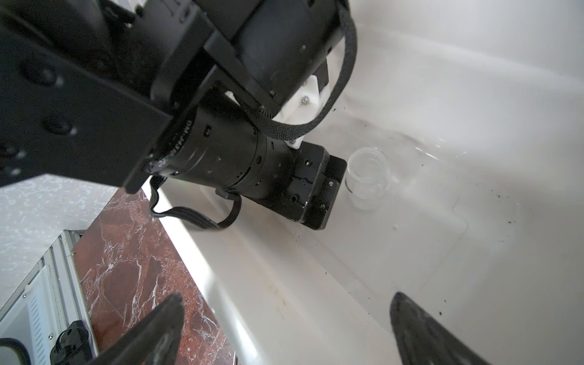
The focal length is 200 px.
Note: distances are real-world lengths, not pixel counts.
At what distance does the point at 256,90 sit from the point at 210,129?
2.9 cm

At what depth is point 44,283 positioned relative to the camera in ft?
1.44

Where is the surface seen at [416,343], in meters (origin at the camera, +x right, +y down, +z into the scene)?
(0.049, 0.055, 0.076)

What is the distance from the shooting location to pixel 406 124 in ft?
0.79

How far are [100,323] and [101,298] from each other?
37 millimetres

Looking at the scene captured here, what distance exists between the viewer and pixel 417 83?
191 mm

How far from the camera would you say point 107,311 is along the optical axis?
0.36m

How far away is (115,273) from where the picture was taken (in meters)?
0.38

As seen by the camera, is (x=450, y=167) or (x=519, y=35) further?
(x=450, y=167)

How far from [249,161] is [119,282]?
0.40 meters

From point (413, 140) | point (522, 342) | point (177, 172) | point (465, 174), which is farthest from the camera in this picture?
point (413, 140)

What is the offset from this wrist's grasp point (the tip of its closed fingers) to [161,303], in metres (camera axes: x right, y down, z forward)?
(-0.049, -0.005, -0.010)

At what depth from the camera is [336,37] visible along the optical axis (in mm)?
100

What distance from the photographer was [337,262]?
0.24 meters

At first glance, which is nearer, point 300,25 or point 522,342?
point 300,25

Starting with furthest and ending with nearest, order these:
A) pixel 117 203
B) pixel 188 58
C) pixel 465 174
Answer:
pixel 117 203 > pixel 465 174 > pixel 188 58

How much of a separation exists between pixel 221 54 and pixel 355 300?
244mm

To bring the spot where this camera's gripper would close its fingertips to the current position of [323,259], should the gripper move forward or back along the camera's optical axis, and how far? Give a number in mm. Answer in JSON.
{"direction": "forward", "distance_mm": 156}

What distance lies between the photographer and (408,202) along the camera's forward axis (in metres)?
0.24

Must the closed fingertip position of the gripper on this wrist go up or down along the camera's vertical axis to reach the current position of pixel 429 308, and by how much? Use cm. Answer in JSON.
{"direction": "down", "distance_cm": 6.4}

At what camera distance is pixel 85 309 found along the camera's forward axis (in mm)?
375

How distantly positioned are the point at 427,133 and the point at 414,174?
44mm

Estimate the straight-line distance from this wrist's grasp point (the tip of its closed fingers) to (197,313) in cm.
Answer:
26.6

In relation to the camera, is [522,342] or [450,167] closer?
[522,342]

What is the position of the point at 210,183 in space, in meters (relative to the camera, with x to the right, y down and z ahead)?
(-0.044, 0.000, 0.123)

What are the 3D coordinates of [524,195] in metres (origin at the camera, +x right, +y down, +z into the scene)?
(0.228, 0.010, 0.194)

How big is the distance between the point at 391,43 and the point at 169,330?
0.791 feet
